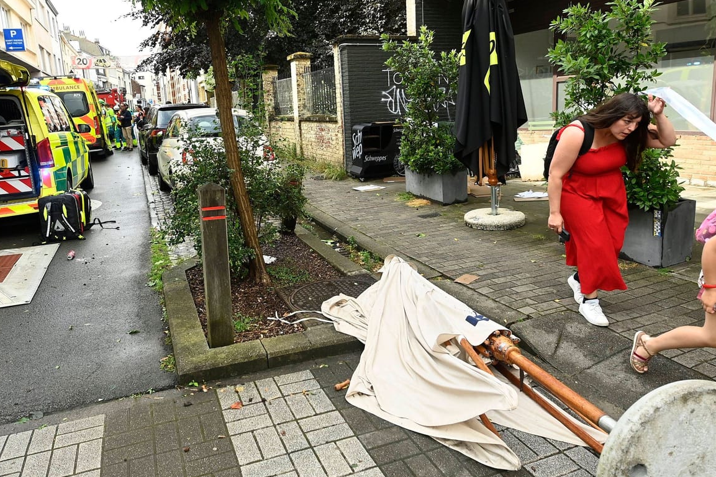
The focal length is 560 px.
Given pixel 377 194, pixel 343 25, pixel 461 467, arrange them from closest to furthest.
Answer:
pixel 461 467, pixel 377 194, pixel 343 25

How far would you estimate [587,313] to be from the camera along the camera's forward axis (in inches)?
158

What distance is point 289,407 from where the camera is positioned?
3278 mm

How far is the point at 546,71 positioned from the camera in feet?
34.6

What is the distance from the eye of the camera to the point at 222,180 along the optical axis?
498 cm

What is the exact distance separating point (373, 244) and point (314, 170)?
266 inches

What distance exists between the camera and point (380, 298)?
398 cm

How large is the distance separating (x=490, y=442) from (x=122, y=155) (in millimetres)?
20534

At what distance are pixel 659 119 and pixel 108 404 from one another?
12.7ft

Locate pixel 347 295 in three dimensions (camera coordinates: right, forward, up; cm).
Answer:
(-9, 474, -47)

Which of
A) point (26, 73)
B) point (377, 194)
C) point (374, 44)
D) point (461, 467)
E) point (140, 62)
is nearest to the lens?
point (461, 467)

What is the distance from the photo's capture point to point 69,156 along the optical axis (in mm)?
8289

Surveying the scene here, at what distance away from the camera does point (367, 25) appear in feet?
55.4

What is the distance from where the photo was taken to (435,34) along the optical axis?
1116 cm

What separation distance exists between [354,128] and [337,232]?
4453mm

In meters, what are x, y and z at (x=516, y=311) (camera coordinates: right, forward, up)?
(1.19, 4.25, -0.54)

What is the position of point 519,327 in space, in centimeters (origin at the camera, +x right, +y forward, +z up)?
(114, 399, -62)

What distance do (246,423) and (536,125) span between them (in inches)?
364

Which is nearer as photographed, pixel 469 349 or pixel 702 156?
pixel 469 349

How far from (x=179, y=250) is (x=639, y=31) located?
5.33 meters

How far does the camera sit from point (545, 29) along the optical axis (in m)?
10.5

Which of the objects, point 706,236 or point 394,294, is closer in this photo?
point 706,236
